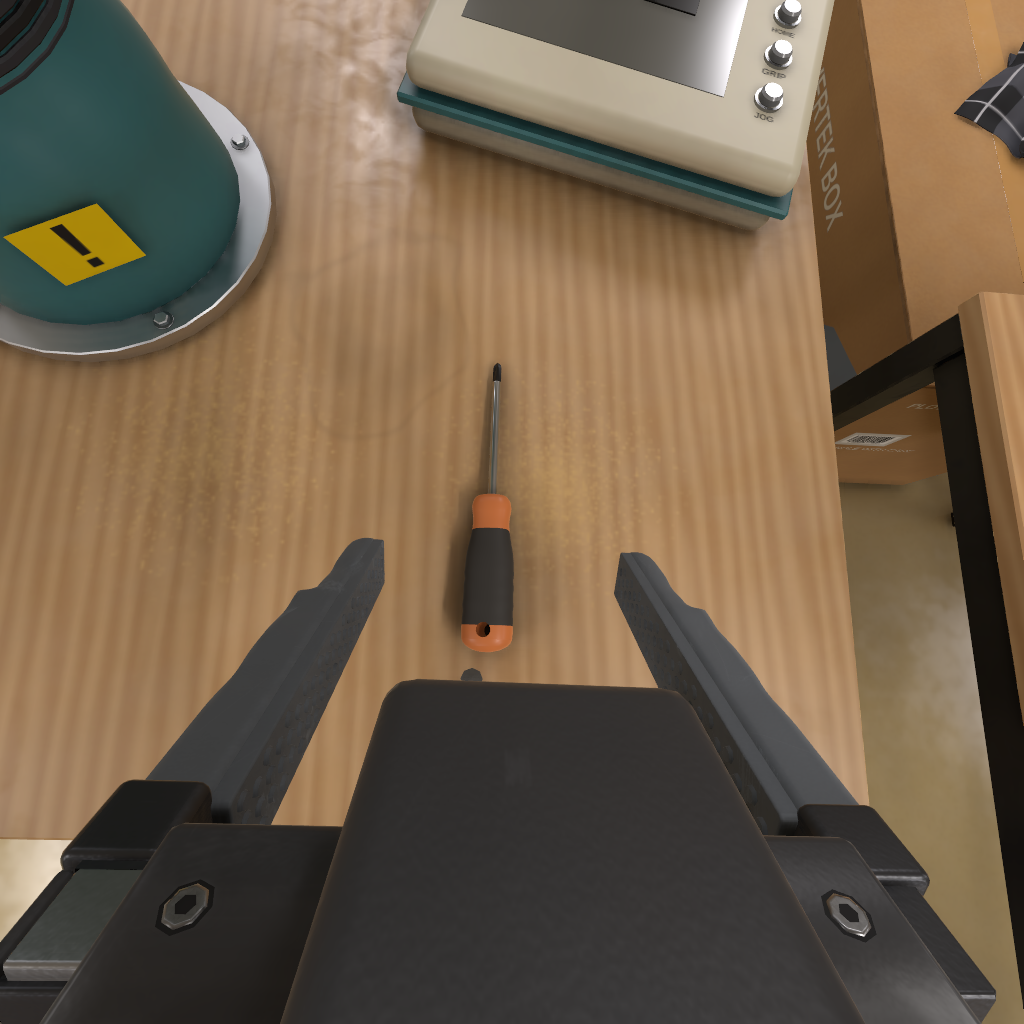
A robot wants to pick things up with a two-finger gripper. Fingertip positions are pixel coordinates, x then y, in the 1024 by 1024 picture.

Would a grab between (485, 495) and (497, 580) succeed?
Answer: No

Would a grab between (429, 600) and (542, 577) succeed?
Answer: Yes

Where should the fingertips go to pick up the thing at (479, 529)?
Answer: [[450, 569], [526, 571]]

